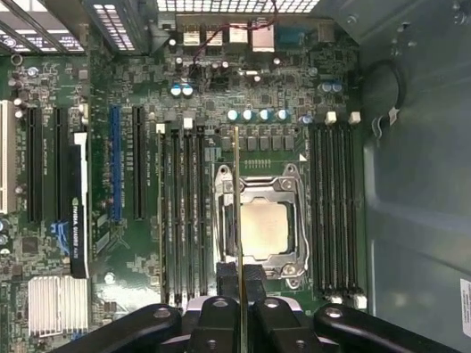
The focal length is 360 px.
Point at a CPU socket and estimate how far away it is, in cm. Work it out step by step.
Position in the image: (272, 201)
Edges: (215, 221), (303, 221)
Span in pixels = 303 - 215 = 88 px
Actual span ~ 7.2 cm
Depth = focal length * actual span / span in pixels = 360 * 7.2 / 88 = 29.5 cm
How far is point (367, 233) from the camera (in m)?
0.296
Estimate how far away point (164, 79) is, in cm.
28.9
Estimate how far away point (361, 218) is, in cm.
29.6
